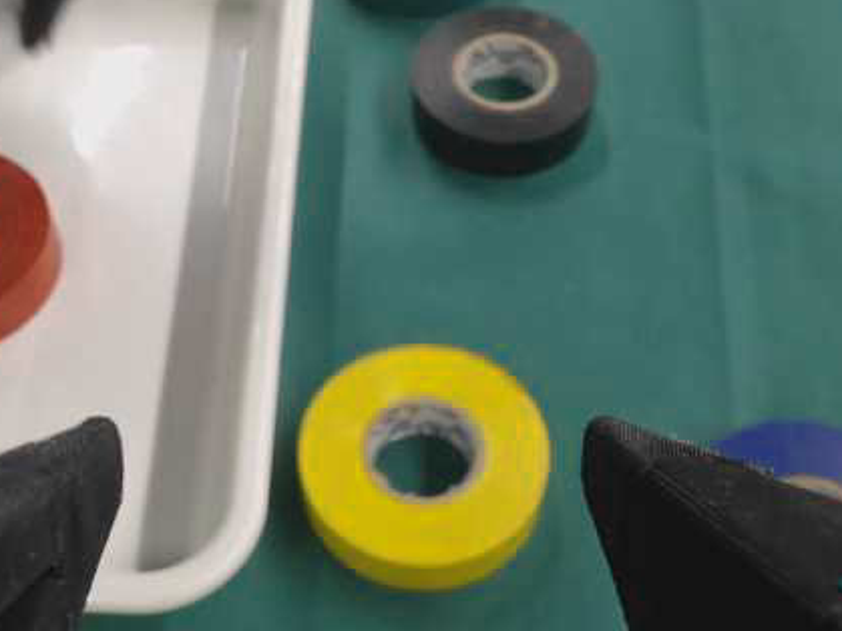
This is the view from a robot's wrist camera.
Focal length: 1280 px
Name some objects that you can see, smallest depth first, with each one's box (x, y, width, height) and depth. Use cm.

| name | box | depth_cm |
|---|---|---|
| yellow tape roll | [297, 346, 254, 245] | 36.7 |
| black tape roll | [412, 8, 185, 167] | 47.9 |

